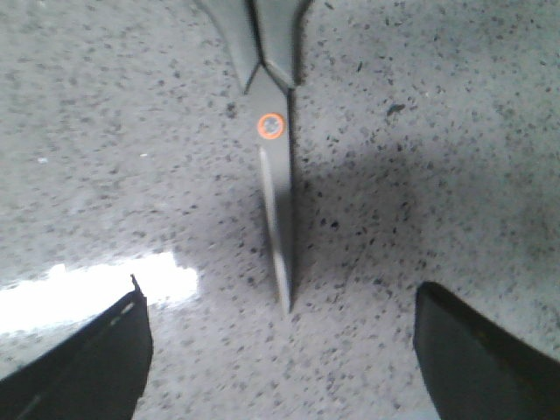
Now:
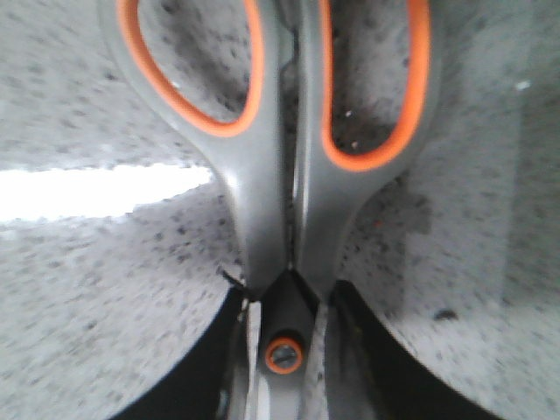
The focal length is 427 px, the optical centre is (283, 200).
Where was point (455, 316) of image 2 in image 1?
[403, 108]
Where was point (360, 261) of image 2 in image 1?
[317, 75]
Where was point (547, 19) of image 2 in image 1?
out of view
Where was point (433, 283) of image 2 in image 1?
[377, 83]
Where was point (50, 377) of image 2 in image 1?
[88, 221]
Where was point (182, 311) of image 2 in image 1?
[186, 143]
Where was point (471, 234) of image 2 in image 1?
[396, 37]
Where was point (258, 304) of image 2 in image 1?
moved
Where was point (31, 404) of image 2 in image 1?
[73, 251]
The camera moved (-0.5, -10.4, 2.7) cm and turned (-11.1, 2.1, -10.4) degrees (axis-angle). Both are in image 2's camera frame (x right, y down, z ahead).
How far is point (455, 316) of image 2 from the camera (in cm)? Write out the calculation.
In image 1: (403, 108)
Lens distortion: small
With the camera's turn undone = (403, 108) rotated by (11.1, -2.1, 10.4) degrees = (416, 42)
Disparity in y = 42 − 316 = -274 px
Pixels from centre = 42 − 200 = -158 px
Depth = (focal length × move down − pixels from centre × move ahead) ÷ disparity = (427 × (-10.4) − (-158) × 2.7) ÷ (-274) = (-4440.8 − (-426.6)) ÷ (-274) = -4014.2 ÷ (-274) = 14.7 cm
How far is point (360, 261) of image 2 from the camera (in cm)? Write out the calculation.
In image 1: (317, 75)
Lens distortion: small
With the camera's turn undone = (317, 75) rotated by (11.1, -2.1, 10.4) degrees = (335, -13)
Disparity in y = -13 − 261 = -274 px
Pixels from centre = -13 − 200 = -213 px
Depth = (focal length × move down − pixels from centre × move ahead) ÷ disparity = (427 × (-10.4) − (-213) × 2.7) ÷ (-274) = (-4440.8 − (-575.1)) ÷ (-274) = -3865.7 ÷ (-274) = 14.1 cm
